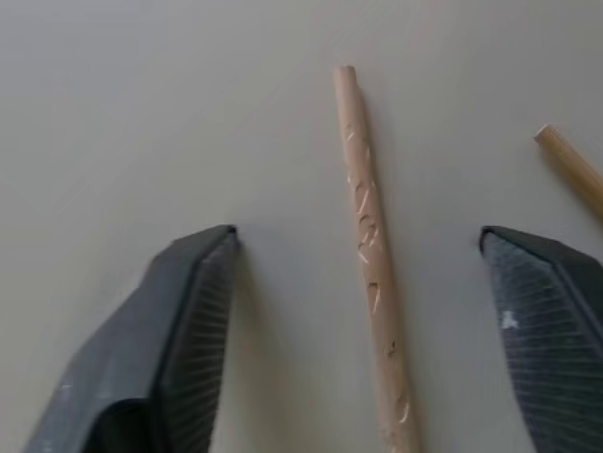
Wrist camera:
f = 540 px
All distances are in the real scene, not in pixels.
What is the direct line distance between pixel [438, 250] and pixel [84, 290]? Use a full sentence.
As the crow flies, pixel [438, 250] to pixel [84, 290] is 6.8 centimetres.

What distance is there between pixel [591, 437] and pixel [400, 265]? Use a full sentence.
The distance of pixel [591, 437] from pixel [400, 265] is about 4.6 centimetres.

camera to pixel [400, 265] distance pls
Use a full sentence.
The z-distance from the camera to pixel [400, 265] is 10.5 centimetres.

Camera distance of pixel [591, 437]? Use a full sentence.
The camera sees pixel [591, 437] at a depth of 6.6 centimetres.

camera to pixel [294, 364] distance pls
Use a full sentence.
Measured from the camera, pixel [294, 364] is 9.9 centimetres away.

Need to know the nearer one: pixel [148, 299] or pixel [379, 225]. Use a full sentence.
Comparing pixel [148, 299] and pixel [379, 225], the smaller distance from the camera belongs to pixel [148, 299].

